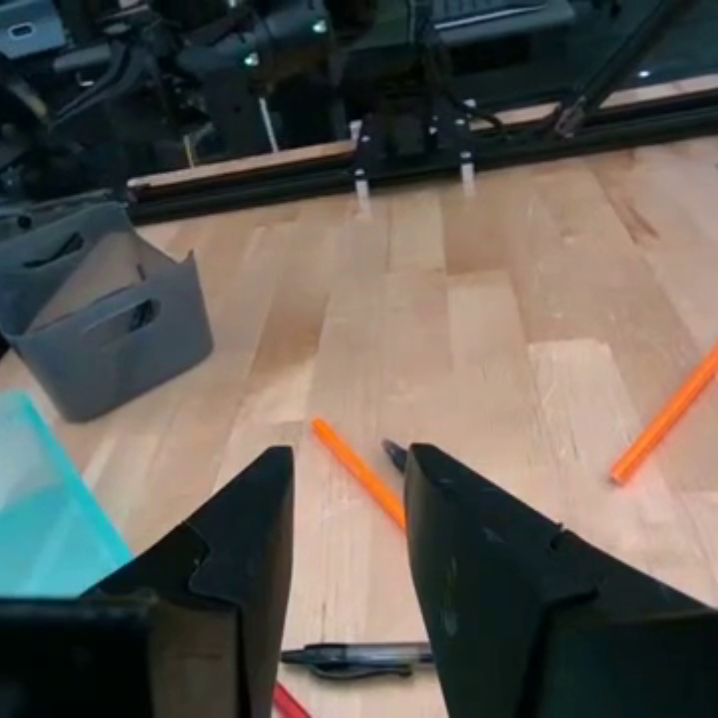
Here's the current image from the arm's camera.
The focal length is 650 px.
How far should I advance the hand so its fingertips are level with the black pen located at (342, 661) in cm? 11.4 cm
Find the gripper-frame vertical offset from the pointing axis to the black pen located at (342, 661). I need it in cm. Down: 15.2 cm
Would moving the gripper 14 cm in its pointing direction leave it still before the grey bin located at (98, 346)? True or false? True
How far is the fingertip position from the orange pencil located at (621, 471) in cm? 25.7 cm
